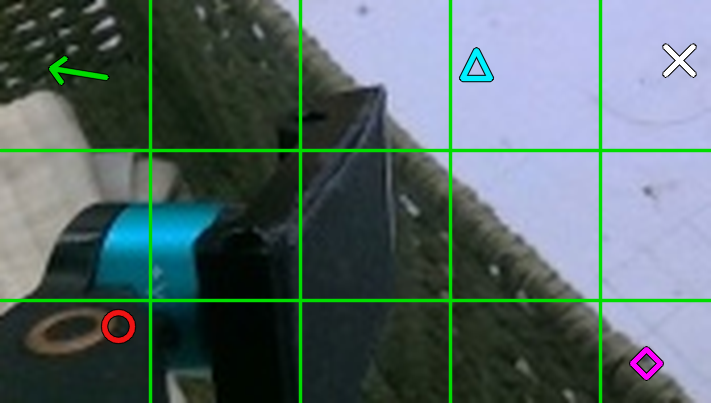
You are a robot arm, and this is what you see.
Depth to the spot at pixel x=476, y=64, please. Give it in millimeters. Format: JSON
{"value_mm": 370}
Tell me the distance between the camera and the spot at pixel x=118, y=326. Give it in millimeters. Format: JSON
{"value_mm": 74}
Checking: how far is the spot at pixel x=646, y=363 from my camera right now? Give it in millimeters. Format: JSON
{"value_mm": 143}
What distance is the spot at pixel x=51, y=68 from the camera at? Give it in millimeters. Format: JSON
{"value_mm": 373}
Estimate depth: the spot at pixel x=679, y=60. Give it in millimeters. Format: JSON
{"value_mm": 357}
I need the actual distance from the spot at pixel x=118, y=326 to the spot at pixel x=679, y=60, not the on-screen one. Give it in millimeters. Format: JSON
{"value_mm": 328}
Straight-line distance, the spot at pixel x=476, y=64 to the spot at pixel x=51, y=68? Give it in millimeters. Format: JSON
{"value_mm": 164}
